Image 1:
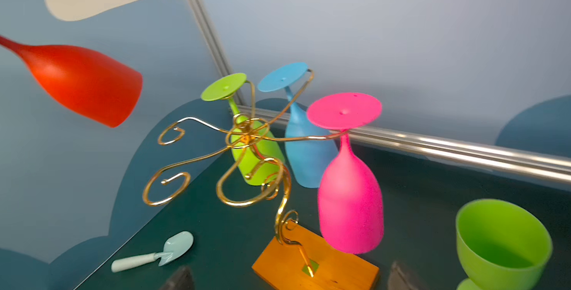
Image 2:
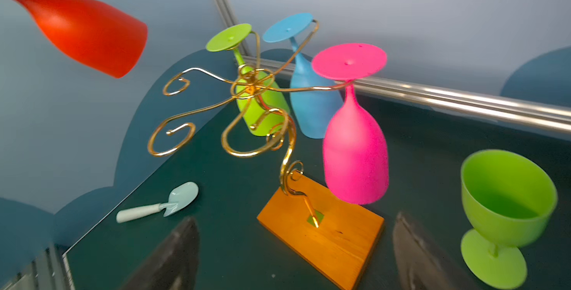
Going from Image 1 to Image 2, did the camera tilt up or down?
Down
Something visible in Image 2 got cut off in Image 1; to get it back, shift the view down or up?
Down
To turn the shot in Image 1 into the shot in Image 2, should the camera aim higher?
No
